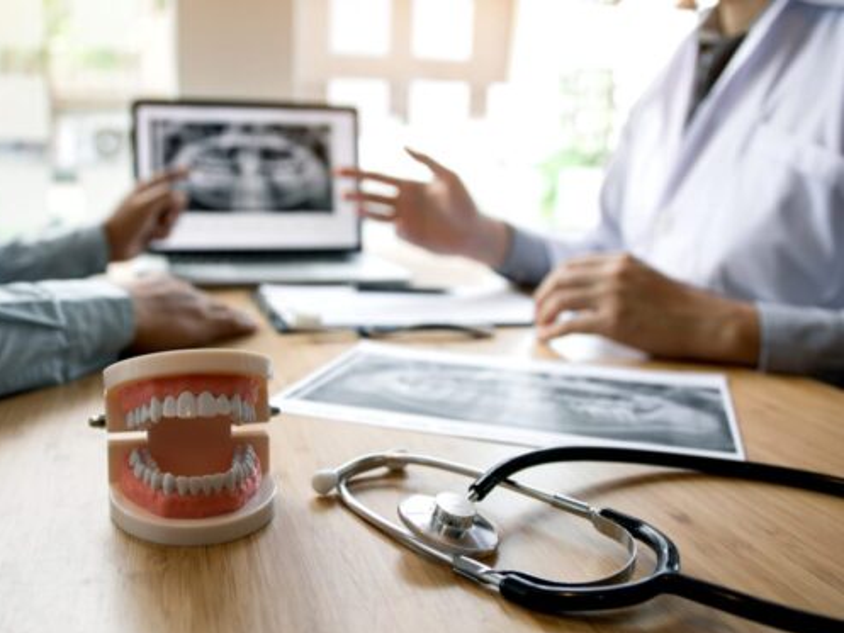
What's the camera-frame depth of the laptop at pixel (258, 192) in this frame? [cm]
About 108.6 cm
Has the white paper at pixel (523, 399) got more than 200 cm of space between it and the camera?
Nope
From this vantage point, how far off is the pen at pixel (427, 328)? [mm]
About 822 mm
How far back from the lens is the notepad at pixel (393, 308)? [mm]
About 889 mm
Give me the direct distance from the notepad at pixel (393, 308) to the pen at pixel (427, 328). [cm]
About 7.3 cm
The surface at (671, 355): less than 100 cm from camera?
Yep
